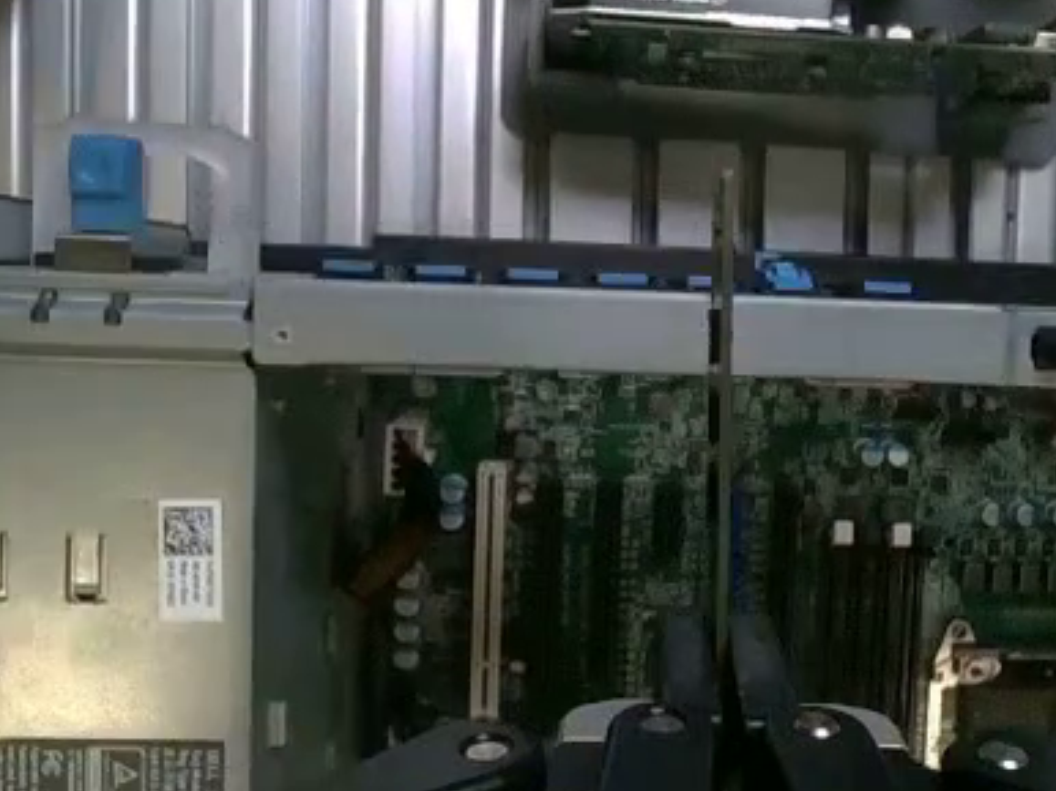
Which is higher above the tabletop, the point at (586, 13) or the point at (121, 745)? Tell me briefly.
The point at (121, 745) is higher.
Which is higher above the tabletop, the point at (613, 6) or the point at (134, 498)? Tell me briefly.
The point at (134, 498) is higher.
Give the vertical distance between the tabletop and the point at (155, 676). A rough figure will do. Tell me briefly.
Its height is 16 cm.
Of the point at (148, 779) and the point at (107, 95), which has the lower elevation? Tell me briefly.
It's the point at (107, 95).
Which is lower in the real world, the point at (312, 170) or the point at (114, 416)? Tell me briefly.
The point at (312, 170) is lower.
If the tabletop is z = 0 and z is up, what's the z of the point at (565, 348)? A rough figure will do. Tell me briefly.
It's 17 cm up.
